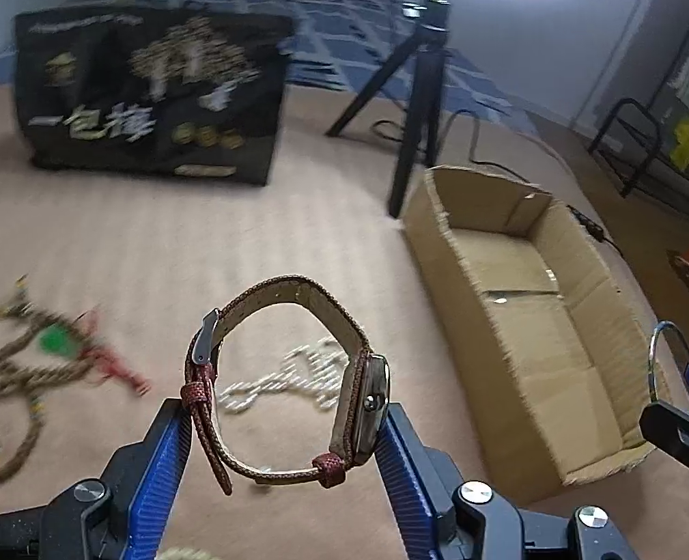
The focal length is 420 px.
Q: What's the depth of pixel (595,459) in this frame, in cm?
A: 26.8
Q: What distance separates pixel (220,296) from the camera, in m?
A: 0.274
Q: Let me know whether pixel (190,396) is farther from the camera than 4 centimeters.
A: Yes.
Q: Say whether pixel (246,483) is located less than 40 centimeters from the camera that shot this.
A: Yes.
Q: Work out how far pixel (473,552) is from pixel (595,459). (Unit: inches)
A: 11.2
